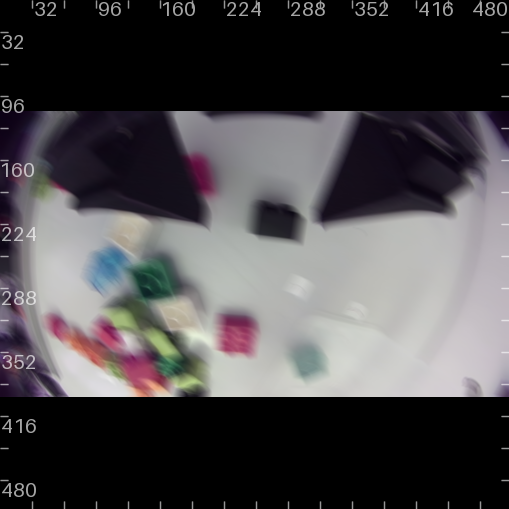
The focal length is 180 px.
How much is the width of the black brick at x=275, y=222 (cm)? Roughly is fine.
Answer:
2cm
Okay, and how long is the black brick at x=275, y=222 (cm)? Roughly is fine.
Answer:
3cm
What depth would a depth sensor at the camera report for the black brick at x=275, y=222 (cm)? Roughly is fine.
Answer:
12cm
